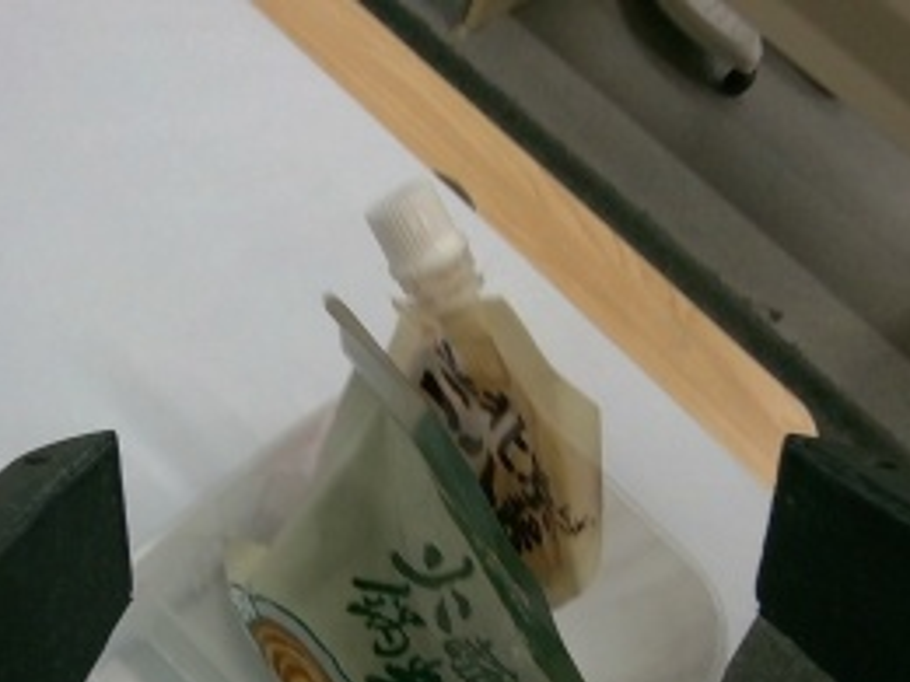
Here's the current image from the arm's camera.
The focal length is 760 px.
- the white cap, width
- 0.7 in
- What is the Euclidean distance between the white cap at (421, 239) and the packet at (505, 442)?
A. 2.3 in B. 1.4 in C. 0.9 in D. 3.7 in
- A
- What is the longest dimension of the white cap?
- 1.1 in
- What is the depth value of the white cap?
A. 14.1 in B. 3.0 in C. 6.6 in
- C
